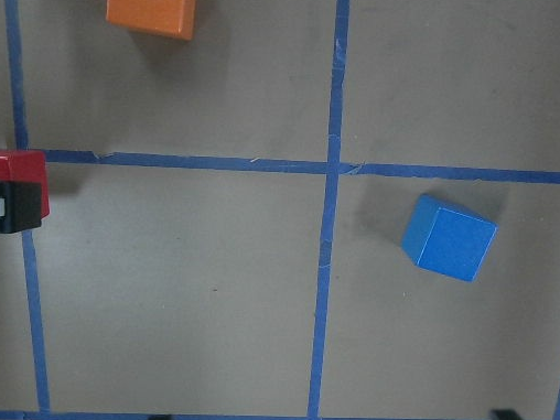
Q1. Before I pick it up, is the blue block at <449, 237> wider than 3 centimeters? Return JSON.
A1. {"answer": true}

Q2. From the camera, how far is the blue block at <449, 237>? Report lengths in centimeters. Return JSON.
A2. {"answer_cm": 38.2}

